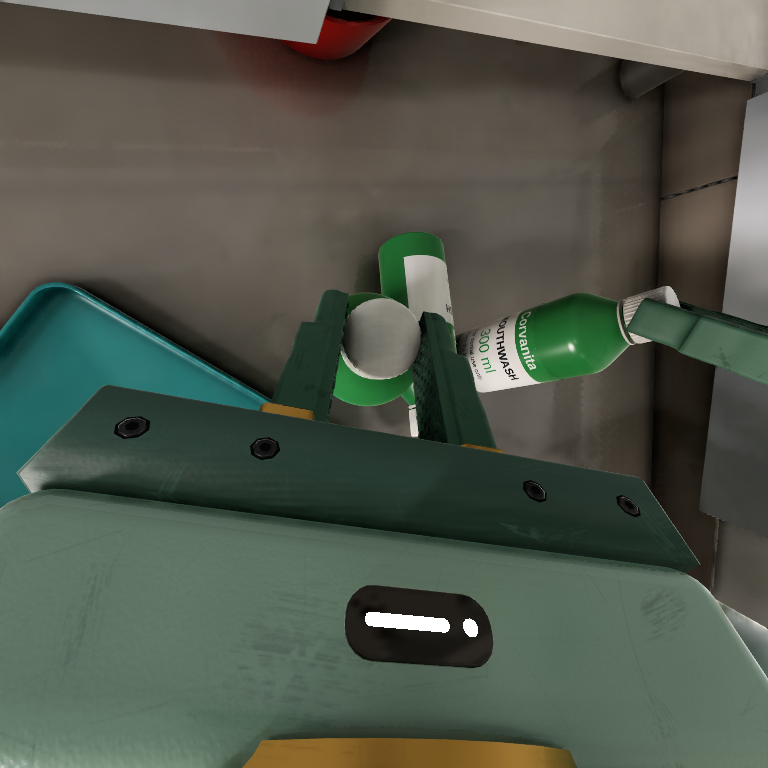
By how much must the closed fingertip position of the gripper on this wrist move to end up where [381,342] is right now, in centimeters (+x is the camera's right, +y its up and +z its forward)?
(0.0, -1.1, -1.7)

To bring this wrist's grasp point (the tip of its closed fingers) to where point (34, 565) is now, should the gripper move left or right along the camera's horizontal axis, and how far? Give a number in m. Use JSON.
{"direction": "left", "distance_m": 0.038}

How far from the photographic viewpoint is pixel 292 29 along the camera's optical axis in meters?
0.194

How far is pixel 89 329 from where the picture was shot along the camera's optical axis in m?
0.257

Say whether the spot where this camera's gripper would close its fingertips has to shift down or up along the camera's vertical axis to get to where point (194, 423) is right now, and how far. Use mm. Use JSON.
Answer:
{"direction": "down", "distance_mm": 33}

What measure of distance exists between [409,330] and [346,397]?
5.7 cm

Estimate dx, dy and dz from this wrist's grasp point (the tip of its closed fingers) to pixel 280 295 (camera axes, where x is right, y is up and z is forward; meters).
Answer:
(-0.090, 0.051, 0.158)

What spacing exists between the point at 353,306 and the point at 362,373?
0.043 metres

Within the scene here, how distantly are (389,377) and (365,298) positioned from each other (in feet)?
0.184

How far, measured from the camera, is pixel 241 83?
0.273 meters

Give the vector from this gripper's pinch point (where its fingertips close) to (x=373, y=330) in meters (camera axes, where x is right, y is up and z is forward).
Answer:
(-0.003, -0.006, -0.018)

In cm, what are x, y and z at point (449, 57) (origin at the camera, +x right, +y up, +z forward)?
(6.3, 31.4, 33.6)

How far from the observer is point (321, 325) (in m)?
0.116

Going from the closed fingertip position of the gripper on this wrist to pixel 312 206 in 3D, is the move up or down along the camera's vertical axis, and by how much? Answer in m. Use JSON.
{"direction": "up", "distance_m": 0.130}

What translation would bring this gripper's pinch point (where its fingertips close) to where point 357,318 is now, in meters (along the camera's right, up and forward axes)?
(-0.009, -0.002, -0.019)

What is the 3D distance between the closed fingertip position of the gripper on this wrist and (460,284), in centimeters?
25.8

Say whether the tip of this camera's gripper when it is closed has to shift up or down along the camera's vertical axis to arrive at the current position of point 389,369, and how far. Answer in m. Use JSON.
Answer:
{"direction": "down", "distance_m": 0.021}

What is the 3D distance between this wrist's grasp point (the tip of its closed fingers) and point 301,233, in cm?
20.2

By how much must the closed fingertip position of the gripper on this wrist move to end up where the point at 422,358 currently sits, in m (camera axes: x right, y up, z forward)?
(0.016, -0.017, -0.021)

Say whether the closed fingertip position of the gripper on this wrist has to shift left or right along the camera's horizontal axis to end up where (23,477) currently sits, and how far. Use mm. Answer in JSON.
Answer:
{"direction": "left", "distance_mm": 47}
